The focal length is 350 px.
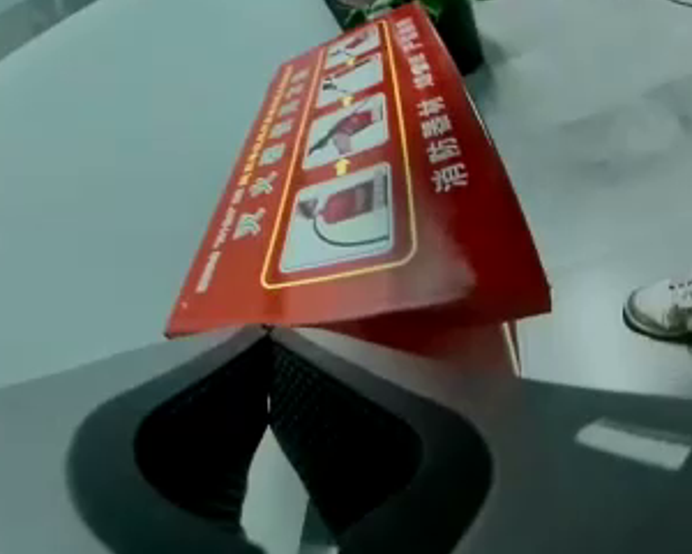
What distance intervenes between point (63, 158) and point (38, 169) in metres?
0.03

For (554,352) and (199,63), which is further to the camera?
(554,352)

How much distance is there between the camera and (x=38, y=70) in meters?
0.21

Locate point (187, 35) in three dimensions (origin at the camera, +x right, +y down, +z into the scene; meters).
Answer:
(-0.241, -0.371, 0.415)

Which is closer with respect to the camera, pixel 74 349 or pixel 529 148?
pixel 74 349

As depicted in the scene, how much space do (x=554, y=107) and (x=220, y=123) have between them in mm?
993

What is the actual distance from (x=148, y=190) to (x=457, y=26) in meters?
1.13

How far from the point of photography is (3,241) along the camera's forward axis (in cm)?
20.5

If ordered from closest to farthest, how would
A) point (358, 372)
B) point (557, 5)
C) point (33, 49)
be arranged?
1. point (358, 372)
2. point (33, 49)
3. point (557, 5)

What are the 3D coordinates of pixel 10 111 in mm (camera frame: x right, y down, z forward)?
(-300, -127, 196)

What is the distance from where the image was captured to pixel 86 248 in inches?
10.92

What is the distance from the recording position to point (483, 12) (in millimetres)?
1254

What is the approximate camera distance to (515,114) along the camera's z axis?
983mm

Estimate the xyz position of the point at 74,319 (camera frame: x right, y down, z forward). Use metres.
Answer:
(-0.237, 0.055, 0.266)

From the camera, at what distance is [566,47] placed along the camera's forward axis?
1003 mm

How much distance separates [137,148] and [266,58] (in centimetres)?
44.7

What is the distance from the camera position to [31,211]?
0.740ft

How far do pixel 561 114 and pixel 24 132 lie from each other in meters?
1.23

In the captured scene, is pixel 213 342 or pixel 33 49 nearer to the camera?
pixel 213 342

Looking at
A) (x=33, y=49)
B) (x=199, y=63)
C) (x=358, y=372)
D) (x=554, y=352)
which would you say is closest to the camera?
(x=358, y=372)

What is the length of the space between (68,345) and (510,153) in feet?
3.49

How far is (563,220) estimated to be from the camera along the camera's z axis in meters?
0.81

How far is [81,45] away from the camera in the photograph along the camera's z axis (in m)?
0.25
